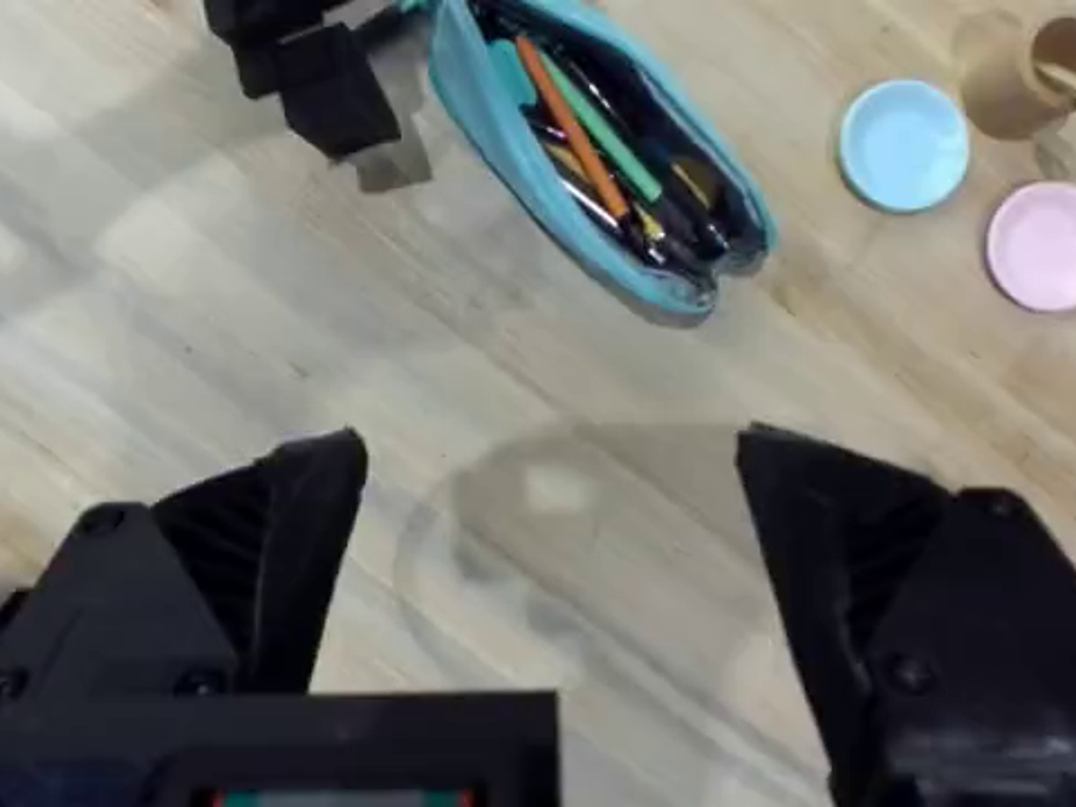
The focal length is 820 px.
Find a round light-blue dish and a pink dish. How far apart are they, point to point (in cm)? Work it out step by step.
Round light-blue dish: at (904, 146), depth ≈ 49.9 cm
Pink dish: at (1050, 243), depth ≈ 50.5 cm
Gap across the image ≈ 10.9 cm
Depth gap = 50.5 - 49.9 = 0.6 cm
Straight-line distance = sqrt(gap across the image^2 + depth gap^2) = sqrt(10.9^2 + 0.6^2) = 10.9 cm
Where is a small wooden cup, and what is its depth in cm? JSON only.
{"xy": [1041, 66], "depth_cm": 46.8}
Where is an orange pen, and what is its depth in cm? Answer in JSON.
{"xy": [570, 124], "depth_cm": 45.7}
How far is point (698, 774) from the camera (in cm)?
50.2
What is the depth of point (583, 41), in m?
0.43
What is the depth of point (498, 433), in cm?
49.8
